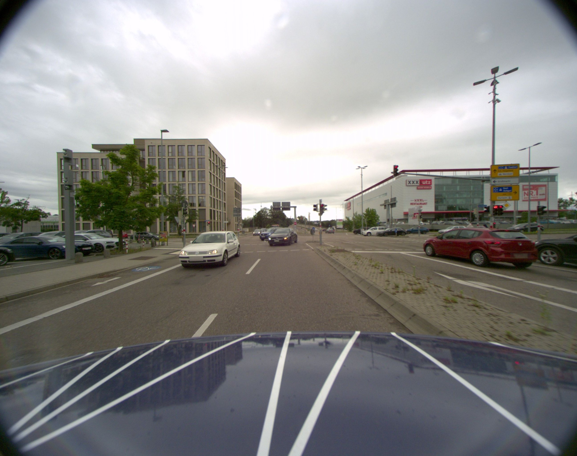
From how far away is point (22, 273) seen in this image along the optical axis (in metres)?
7.92

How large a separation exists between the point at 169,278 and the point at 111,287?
1.53 meters

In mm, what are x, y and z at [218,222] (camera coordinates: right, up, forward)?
(-22640, 2536, 64345)

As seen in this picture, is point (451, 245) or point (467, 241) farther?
point (451, 245)

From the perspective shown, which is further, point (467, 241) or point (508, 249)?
point (467, 241)

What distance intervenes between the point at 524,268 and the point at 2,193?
1817 inches

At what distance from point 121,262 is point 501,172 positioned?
26143mm

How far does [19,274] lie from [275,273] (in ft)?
32.9

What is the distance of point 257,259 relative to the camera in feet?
34.0

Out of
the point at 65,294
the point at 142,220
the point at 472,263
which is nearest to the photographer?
the point at 65,294

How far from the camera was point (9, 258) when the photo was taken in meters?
10.0

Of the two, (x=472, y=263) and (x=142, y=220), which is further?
(x=142, y=220)

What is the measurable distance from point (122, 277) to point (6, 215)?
108ft

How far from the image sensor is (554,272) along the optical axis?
7.33 meters

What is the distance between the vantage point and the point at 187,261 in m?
7.62

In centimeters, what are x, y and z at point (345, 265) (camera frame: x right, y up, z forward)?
(201, -126, 735)

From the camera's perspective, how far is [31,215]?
28.2 m

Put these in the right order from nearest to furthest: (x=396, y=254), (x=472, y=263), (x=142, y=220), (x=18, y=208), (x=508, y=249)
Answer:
(x=508, y=249) → (x=472, y=263) → (x=396, y=254) → (x=142, y=220) → (x=18, y=208)

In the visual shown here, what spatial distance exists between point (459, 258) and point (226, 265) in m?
9.88

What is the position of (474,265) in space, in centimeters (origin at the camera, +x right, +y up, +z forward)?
(718, -138, 786)

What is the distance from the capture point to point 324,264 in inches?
335

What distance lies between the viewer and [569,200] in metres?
47.9

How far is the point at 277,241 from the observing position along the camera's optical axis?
1580 centimetres
